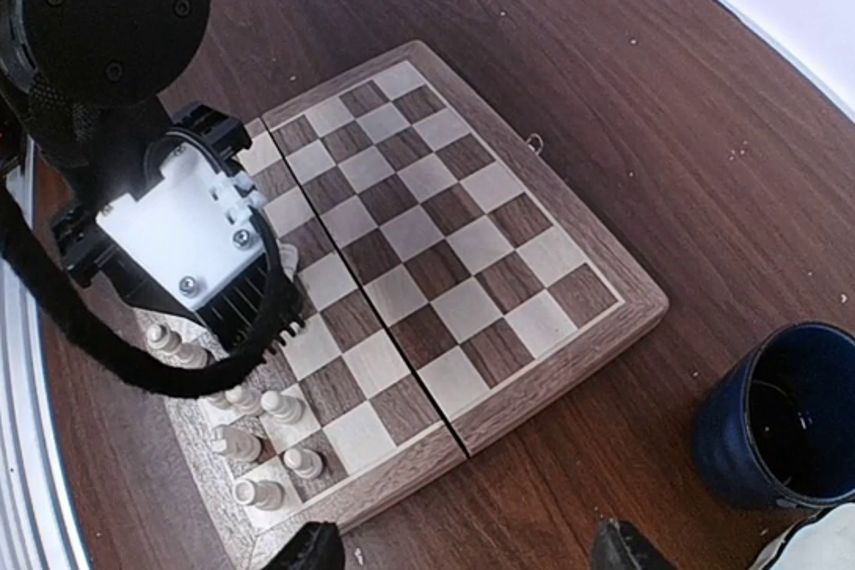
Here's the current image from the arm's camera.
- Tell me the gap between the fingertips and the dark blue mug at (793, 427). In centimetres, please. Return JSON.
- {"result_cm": 26.2}
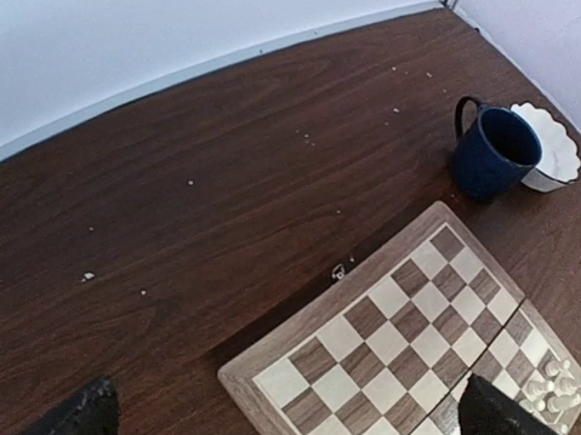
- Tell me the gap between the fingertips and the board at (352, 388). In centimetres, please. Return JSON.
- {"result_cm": 24.3}
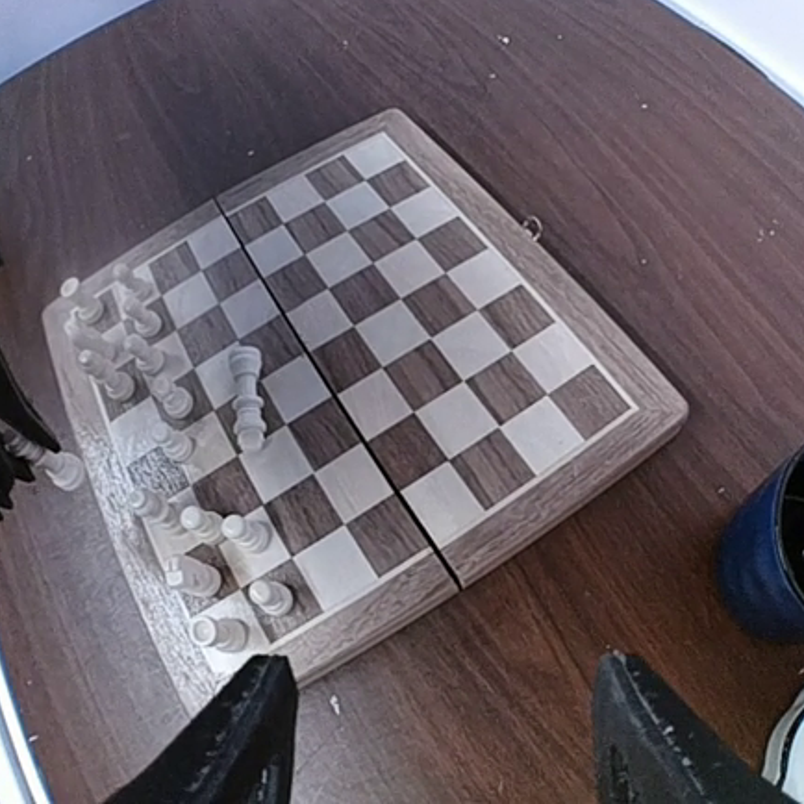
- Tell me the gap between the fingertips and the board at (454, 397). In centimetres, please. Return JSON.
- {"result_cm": 22.2}
